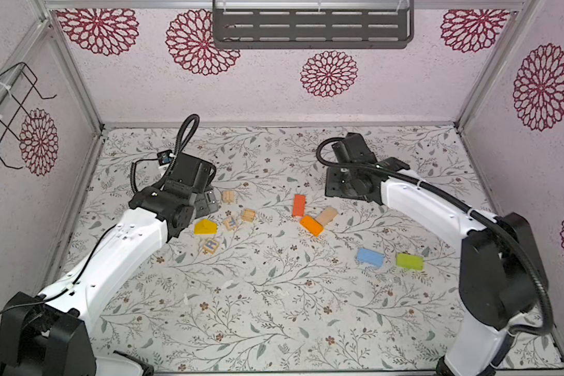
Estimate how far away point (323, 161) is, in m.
0.768
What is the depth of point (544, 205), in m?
0.934
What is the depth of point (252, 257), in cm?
95.2
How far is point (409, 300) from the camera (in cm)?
88.3
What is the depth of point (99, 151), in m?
1.195
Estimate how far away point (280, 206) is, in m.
1.046
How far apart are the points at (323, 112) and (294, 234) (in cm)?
45.8
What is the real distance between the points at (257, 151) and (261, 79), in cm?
21.9
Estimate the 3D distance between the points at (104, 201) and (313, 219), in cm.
56.9
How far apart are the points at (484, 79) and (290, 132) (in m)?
0.588
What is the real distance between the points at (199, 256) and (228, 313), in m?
0.159
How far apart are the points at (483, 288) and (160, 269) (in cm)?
69.7
